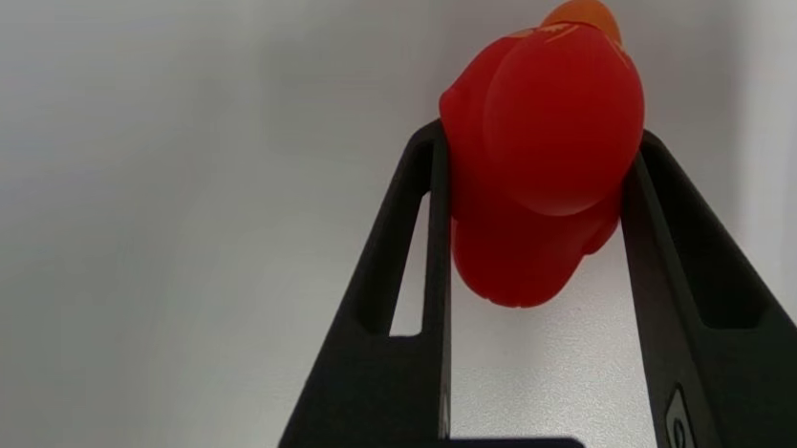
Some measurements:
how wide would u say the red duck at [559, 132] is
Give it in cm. 3.3 centimetres
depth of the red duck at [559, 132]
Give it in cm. 10.0 centimetres
